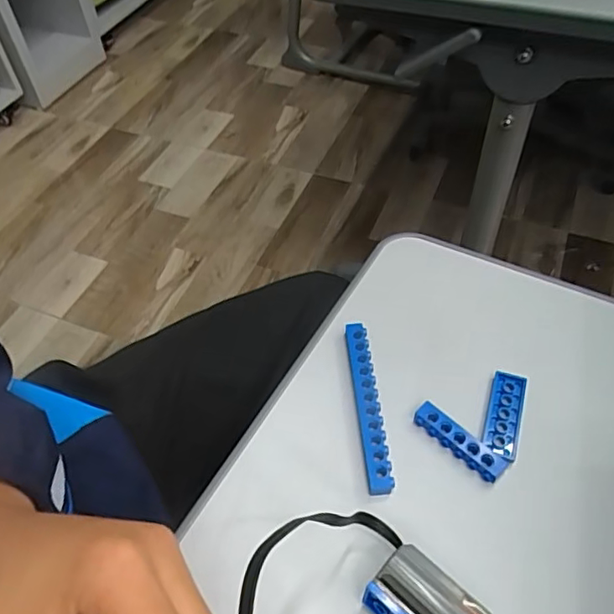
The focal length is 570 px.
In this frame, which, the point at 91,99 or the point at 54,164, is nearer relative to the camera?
the point at 54,164

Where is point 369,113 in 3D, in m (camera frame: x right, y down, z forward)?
(0.164, -0.507, 1.503)

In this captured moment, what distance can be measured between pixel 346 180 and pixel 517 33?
2.658 feet

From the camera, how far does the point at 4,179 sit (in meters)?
1.411

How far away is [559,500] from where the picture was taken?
0.852ft

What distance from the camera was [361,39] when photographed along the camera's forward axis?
168.2 centimetres

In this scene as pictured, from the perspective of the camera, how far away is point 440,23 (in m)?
0.594

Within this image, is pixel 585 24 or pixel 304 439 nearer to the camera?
pixel 304 439

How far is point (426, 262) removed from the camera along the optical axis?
1.170 feet

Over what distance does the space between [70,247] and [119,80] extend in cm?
80.5

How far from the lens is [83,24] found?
1.713m

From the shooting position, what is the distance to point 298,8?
185.7cm

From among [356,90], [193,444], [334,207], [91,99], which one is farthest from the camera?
[91,99]

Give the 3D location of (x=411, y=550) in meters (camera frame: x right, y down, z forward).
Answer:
(0.042, 0.098, 0.230)

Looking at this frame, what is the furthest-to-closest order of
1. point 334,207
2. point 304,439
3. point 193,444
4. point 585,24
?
point 334,207 → point 585,24 → point 193,444 → point 304,439

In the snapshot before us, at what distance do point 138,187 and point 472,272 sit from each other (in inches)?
49.13

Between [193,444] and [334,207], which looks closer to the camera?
[193,444]

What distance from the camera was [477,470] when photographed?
0.873ft

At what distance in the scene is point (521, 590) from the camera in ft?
0.785

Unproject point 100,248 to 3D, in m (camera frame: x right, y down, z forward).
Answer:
(-0.474, -0.134, 1.314)

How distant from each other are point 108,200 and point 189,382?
1.102 m

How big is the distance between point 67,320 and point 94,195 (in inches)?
17.79

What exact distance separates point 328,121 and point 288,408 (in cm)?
141.1
